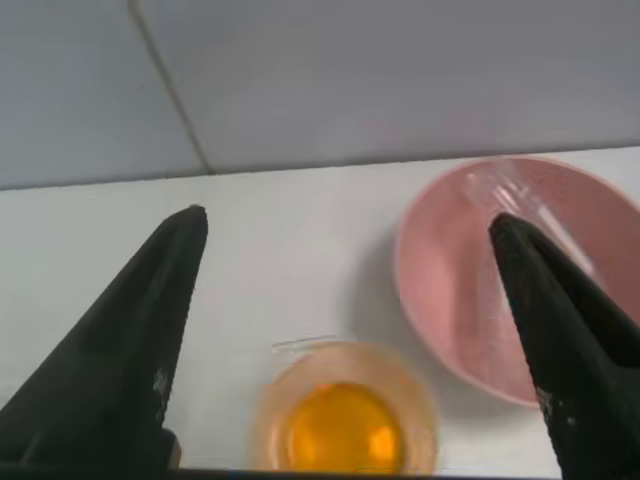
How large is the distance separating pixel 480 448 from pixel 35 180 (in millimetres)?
396

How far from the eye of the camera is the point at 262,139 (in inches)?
13.14

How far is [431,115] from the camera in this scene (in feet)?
1.047

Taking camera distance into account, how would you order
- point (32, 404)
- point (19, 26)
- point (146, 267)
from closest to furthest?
point (32, 404) < point (146, 267) < point (19, 26)

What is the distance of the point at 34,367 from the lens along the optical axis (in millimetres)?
293

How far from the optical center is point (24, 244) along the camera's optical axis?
0.341 m

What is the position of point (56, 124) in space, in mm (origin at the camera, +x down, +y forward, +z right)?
(-84, 311, -192)

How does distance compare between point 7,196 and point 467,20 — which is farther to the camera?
point 7,196

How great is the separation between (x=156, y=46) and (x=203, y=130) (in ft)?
0.242

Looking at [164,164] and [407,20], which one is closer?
[407,20]

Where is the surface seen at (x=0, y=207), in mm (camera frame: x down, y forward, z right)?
(-28, 361, -272)

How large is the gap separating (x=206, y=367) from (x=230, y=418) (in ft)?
0.122

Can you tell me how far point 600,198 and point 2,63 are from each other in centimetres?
37.4

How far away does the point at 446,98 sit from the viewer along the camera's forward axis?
304 mm

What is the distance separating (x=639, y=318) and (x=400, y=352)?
0.135 m

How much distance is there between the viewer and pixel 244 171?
1.203 feet

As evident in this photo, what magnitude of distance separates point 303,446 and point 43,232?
265 mm

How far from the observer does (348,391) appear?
27.3 centimetres

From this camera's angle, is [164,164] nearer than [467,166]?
No

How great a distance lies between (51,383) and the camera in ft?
0.228

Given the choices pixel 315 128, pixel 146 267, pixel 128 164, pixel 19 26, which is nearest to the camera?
pixel 146 267

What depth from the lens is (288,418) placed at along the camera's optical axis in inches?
10.55

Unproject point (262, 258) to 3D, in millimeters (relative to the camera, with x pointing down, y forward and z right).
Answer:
(14, 324, -43)
